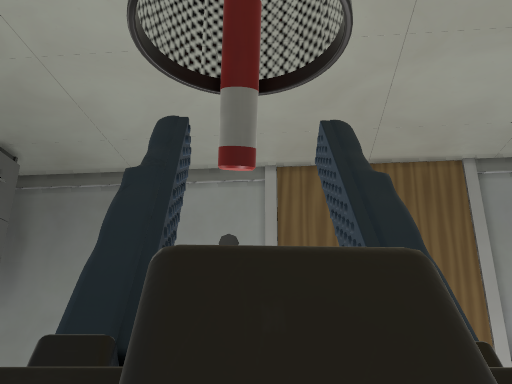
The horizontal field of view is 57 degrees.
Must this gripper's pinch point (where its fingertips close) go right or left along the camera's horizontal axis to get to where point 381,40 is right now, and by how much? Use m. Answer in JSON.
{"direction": "right", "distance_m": 0.395}

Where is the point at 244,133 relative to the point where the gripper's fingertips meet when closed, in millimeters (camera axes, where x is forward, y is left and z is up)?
(23, 4, 5)

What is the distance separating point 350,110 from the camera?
185.9 centimetres

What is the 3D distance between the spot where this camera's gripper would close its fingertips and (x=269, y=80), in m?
0.05

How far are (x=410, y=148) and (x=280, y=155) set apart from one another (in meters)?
0.61

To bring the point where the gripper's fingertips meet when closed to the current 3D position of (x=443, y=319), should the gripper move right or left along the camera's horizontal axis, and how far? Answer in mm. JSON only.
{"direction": "right", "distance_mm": 18}

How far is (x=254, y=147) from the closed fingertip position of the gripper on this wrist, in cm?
2.7

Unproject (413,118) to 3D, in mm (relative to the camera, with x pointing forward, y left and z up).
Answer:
(1915, -647, 302)

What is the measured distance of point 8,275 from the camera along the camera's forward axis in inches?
90.82

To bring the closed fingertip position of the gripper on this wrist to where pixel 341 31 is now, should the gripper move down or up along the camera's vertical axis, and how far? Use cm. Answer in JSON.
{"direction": "up", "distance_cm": 4.2}

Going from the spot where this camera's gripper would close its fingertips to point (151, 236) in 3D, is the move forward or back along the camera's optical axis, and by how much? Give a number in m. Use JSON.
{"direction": "back", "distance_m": 0.064}

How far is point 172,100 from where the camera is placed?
70.74 inches

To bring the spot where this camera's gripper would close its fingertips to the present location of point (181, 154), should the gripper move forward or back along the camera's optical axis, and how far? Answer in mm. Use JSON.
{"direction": "back", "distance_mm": 27}

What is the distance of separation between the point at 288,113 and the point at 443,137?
72.8 centimetres

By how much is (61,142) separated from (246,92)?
2.14 meters

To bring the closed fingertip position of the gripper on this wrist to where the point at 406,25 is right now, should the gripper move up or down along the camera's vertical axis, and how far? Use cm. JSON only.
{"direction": "up", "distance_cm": 48.2}

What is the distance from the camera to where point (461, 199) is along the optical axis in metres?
2.20

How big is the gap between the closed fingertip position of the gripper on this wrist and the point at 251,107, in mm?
29

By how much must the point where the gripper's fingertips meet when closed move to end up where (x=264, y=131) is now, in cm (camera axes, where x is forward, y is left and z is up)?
(185.7, -3.8, 24.4)

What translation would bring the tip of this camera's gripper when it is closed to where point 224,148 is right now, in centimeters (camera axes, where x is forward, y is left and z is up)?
(2.4, 1.2, -0.1)
